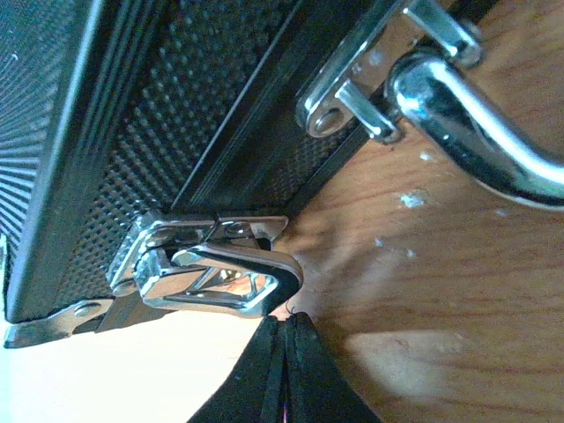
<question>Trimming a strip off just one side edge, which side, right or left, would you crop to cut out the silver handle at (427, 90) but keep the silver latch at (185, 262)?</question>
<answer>right</answer>
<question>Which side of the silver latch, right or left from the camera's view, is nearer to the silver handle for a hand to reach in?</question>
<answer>right</answer>
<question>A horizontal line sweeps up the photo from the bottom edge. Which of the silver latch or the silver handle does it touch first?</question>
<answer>the silver latch</answer>
